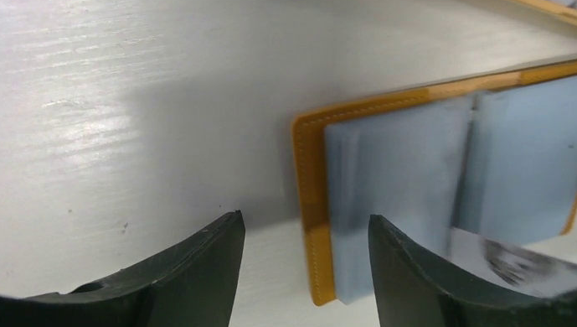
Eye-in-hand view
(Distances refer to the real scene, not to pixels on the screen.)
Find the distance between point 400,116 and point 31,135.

13.0 centimetres

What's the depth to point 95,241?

14.6 centimetres

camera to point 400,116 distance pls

14.4 centimetres

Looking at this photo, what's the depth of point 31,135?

12.3 centimetres

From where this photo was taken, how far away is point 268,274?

17.3 centimetres

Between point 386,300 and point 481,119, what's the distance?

9.7 centimetres

